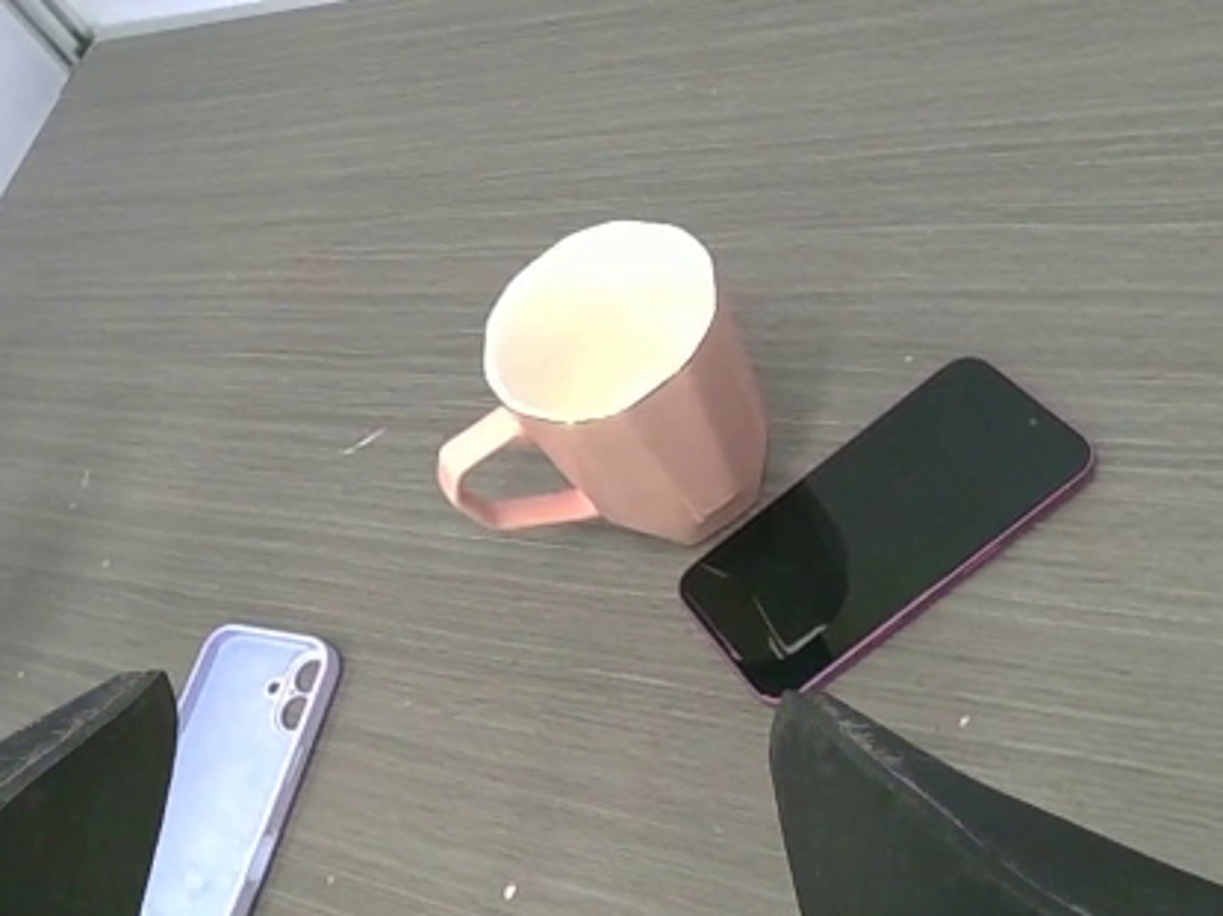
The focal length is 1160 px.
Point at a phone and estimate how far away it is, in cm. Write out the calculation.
Location: (965, 460)
Edge pixels: (725, 649), (1039, 405)
Span in the image = √((1039 − 725)² + (649 − 405)²) = 398 px
Physical span ≈ 14.2 cm
Depth = focal length × physical span ÷ span in the image = 1160 × 14.2 ÷ 398 = 41.4 cm
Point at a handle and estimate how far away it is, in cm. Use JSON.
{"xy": [499, 428], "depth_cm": 40.0}
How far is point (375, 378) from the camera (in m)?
0.582
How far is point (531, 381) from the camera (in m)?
0.390
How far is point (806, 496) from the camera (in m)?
0.438
